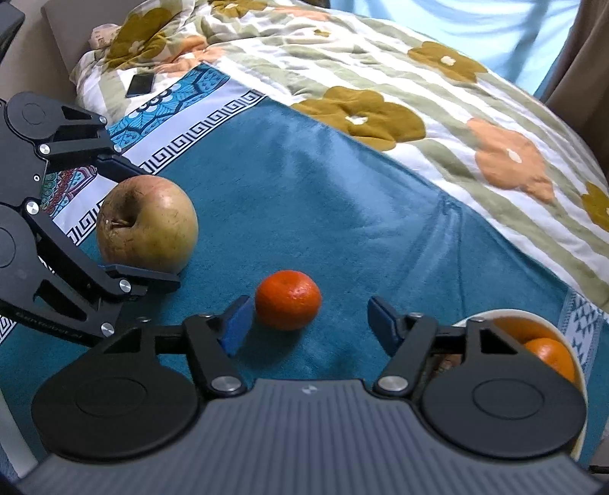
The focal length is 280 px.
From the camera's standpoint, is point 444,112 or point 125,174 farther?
point 444,112

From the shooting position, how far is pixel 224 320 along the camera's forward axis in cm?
10.0

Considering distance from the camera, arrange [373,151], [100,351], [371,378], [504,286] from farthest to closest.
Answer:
[373,151] > [504,286] > [371,378] > [100,351]

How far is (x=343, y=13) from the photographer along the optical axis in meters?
0.93

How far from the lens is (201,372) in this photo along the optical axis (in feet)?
0.20

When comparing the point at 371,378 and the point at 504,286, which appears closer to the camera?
the point at 371,378

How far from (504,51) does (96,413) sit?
1.56 metres

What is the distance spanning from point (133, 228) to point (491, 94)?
3.232 ft

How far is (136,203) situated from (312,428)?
157mm

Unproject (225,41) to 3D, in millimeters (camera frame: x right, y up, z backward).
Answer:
(-291, 680, -798)

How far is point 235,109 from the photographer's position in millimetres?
288

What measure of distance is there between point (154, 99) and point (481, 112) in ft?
2.57

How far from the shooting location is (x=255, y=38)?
2.645 ft

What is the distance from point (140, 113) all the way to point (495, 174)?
0.67 metres

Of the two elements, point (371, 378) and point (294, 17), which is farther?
point (294, 17)

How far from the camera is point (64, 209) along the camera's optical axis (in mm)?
214

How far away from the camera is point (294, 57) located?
2.410 ft

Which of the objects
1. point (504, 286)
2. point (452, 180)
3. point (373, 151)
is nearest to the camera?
point (504, 286)

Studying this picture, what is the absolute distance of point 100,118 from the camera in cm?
14.9

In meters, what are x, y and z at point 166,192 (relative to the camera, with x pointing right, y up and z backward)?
(-0.086, 0.026, -0.156)

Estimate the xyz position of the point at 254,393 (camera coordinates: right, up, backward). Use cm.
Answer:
(-1.2, -3.5, -5.5)

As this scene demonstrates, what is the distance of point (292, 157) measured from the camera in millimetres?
253

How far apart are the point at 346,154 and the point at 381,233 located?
0.291 feet
